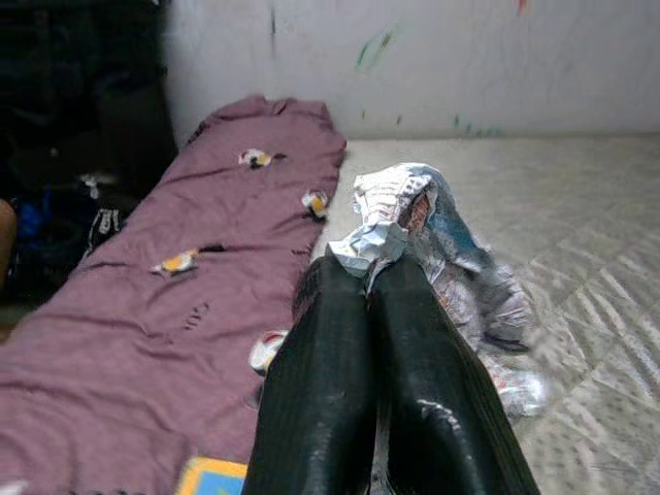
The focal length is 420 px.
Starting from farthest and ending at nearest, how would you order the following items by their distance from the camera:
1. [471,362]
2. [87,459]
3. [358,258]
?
1. [87,459]
2. [358,258]
3. [471,362]

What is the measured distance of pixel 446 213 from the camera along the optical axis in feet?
0.39

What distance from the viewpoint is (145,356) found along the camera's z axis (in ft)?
1.88

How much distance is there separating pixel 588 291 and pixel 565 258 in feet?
0.32

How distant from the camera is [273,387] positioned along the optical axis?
0.06 metres

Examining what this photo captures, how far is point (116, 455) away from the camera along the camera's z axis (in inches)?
17.12

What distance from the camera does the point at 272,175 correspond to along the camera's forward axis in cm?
106.5

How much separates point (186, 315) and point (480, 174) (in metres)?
0.81

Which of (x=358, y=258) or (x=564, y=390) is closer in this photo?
(x=358, y=258)

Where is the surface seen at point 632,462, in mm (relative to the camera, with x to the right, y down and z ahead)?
(318, 229, 444)

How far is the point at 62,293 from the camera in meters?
0.74

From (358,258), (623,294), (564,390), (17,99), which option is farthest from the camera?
(17,99)

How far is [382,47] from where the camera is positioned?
125.5 centimetres

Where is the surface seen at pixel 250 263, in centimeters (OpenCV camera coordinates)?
(-14.0, 3.4, 74.4)

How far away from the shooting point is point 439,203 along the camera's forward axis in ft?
0.39

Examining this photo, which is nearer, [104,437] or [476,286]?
[476,286]

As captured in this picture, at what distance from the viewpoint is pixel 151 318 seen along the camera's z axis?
63.9 centimetres

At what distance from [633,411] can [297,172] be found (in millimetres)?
818

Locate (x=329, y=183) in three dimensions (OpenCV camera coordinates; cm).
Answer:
(0.1, -15.3, 105.2)

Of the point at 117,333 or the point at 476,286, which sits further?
the point at 117,333

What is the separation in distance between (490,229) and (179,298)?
609 mm

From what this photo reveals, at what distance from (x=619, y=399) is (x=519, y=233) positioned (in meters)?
0.39

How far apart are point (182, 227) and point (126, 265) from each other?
0.469 ft
